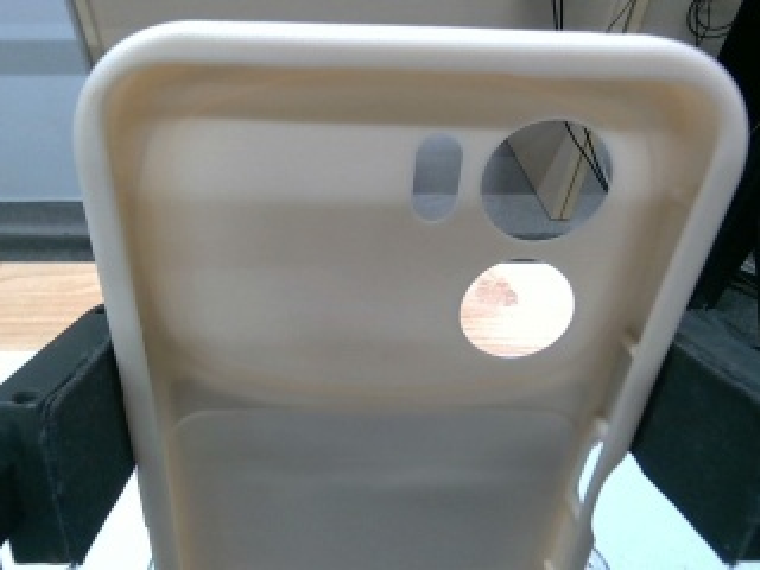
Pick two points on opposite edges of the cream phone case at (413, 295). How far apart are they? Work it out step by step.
Actual size ≈ 7.8 cm
Edge pixels: (105, 295), (687, 295)
Size in the image = 687 - 105 = 582 px
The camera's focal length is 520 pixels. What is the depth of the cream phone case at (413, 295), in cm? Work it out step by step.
Distance = focal length · actual size / size in the image = 520 · 7.8 / 582 = 7.0 cm
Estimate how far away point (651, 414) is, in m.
0.080
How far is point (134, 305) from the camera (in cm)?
6.8
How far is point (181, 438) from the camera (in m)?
0.081
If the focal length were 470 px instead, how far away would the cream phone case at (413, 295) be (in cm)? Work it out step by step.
Distance = focal length · actual size / size in the image = 470 · 7.8 / 582 = 6.3 cm
